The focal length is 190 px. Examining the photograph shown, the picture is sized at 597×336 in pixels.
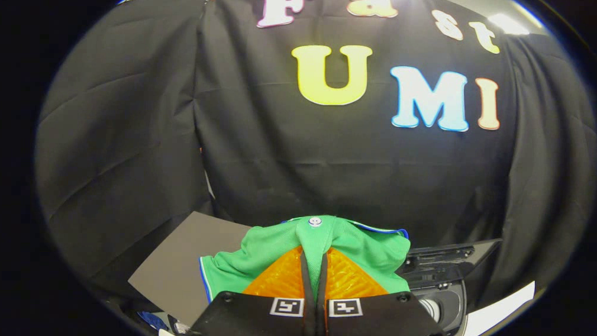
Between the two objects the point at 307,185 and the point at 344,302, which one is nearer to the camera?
the point at 344,302

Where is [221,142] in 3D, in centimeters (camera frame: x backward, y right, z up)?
(-82.0, -35.6, 13.0)

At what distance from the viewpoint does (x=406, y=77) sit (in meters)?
0.59

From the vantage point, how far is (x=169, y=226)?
703mm

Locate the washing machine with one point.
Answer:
(444,286)

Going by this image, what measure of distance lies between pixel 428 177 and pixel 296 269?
851 millimetres

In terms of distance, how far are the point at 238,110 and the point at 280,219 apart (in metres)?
0.65

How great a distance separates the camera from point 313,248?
0.13m

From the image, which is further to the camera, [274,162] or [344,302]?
[274,162]

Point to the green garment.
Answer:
(267, 248)

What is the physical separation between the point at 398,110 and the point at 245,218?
965 millimetres

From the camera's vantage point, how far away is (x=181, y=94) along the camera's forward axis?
66.8 cm

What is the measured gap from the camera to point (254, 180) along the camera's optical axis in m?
0.90

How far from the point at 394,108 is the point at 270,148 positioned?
1.854 ft

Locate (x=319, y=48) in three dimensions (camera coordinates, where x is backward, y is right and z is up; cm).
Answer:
(-62.3, 6.8, 55.4)

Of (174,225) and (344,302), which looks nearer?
(344,302)

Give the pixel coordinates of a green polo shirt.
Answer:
[344, 242]

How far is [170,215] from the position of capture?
2.326 ft

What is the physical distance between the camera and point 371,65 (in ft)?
2.02

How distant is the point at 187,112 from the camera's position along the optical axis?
72.4 cm
